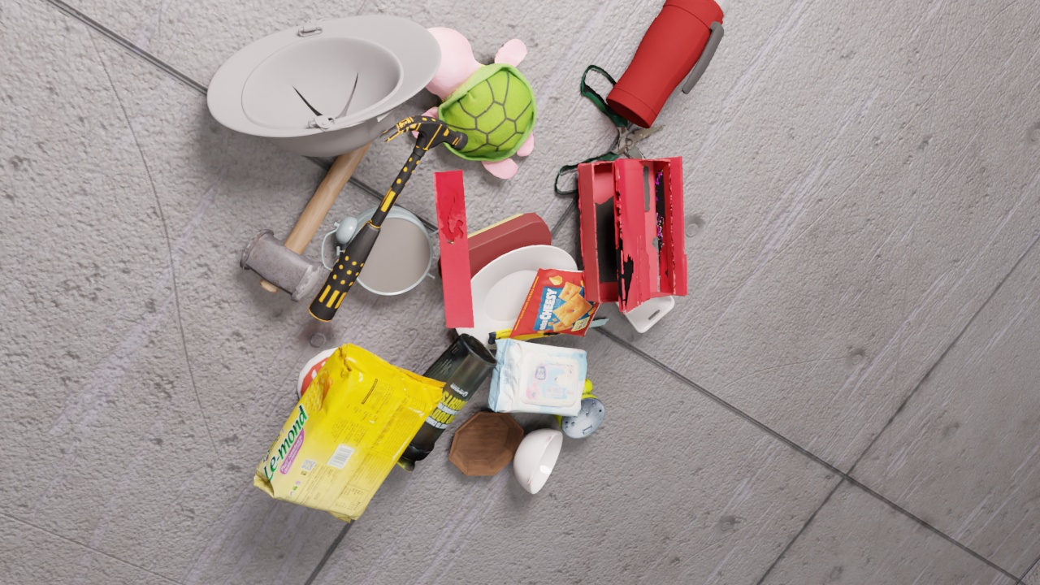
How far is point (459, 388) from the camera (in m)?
1.08
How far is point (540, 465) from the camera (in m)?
1.24
